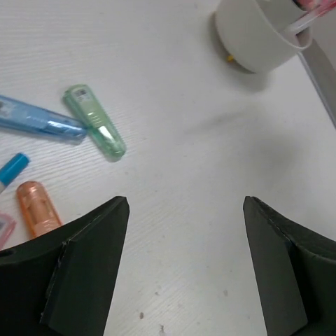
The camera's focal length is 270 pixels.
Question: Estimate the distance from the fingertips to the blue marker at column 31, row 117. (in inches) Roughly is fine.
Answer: Distance is 7 inches.

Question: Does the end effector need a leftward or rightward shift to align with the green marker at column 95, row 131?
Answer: Confirmed: left.

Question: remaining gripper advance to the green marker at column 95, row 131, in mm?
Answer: About 127 millimeters.

